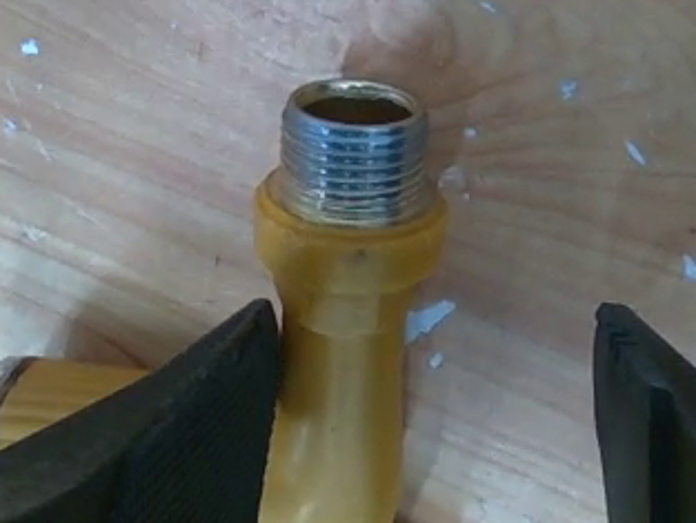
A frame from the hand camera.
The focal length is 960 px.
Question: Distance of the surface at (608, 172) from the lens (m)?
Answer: Around 0.141m.

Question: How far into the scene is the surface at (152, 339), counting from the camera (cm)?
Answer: Around 17.6cm.

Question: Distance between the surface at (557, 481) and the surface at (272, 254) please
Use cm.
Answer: 7.1cm

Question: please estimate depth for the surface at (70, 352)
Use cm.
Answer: Approximately 18.2cm.

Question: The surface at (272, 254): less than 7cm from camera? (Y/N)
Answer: N.

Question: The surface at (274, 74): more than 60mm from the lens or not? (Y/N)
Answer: Y.

